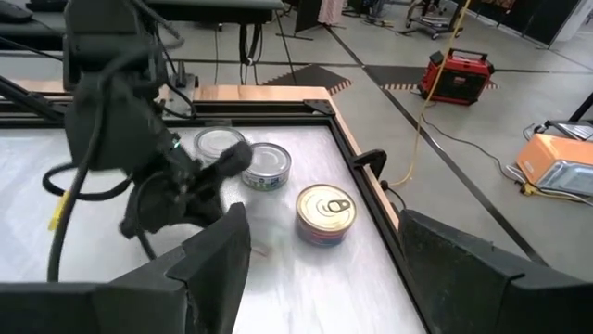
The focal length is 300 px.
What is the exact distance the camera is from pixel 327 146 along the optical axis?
23.64 inches

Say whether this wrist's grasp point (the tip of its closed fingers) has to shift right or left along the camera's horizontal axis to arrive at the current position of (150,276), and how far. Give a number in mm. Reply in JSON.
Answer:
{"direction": "left", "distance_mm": 40}

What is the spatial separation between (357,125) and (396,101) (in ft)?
2.021

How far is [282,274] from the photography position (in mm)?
384

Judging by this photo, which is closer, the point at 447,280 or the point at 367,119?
the point at 447,280

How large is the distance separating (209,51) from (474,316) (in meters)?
3.099

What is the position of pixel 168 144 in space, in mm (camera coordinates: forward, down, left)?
(332, -26, 148)

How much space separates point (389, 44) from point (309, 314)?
3953mm

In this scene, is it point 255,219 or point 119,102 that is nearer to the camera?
point 119,102

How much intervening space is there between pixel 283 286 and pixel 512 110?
3260 millimetres

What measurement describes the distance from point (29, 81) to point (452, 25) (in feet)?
16.234

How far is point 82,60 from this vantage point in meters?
0.266

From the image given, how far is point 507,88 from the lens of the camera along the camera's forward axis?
3.194 meters

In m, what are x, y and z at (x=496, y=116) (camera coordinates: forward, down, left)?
(2.683, -0.466, -1.767)

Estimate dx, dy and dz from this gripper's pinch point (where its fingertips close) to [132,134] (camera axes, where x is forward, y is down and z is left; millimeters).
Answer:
(142, -47, 153)

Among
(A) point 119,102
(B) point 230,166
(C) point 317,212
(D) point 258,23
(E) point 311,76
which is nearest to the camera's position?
(A) point 119,102

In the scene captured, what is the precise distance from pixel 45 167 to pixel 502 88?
3833 mm

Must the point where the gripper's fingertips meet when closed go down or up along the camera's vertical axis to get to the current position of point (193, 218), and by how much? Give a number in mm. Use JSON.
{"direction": "down", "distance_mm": 44}

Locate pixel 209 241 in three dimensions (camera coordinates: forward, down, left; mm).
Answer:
(76, 19, 23)

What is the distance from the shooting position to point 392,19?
4.490 meters

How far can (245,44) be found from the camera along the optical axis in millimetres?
1244

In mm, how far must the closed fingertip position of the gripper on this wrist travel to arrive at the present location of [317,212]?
308

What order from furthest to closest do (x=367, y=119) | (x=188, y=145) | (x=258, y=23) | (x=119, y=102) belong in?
(x=367, y=119)
(x=258, y=23)
(x=188, y=145)
(x=119, y=102)

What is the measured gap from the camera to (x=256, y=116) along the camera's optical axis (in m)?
0.624

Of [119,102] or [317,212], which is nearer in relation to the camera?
[119,102]

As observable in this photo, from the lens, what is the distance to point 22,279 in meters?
0.336

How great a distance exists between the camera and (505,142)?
2383 millimetres
